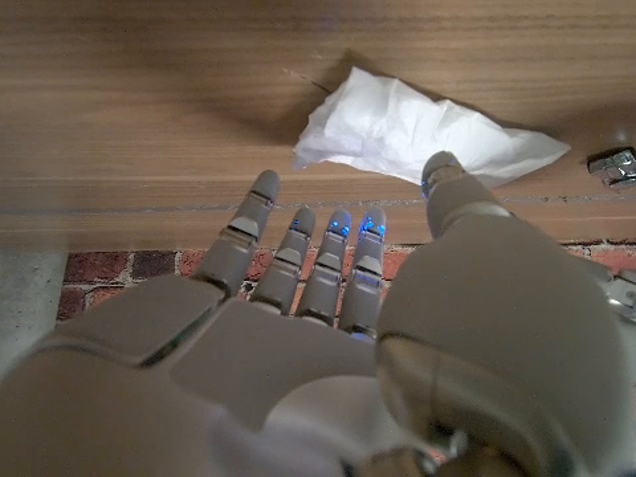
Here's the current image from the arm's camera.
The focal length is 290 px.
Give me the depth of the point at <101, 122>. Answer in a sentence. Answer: It's roughly 201 mm from the lens.
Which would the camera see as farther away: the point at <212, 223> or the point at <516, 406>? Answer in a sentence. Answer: The point at <212, 223> is the farther one.
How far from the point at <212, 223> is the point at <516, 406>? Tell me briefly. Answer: Just about 427 mm.
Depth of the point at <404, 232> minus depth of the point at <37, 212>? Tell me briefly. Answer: Looks like 131 mm.
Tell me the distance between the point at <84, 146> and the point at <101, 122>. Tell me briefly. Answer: Estimated: 44 mm.
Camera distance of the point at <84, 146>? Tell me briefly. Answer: Roughly 230 mm.
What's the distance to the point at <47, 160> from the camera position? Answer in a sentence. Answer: I'd say 250 mm.
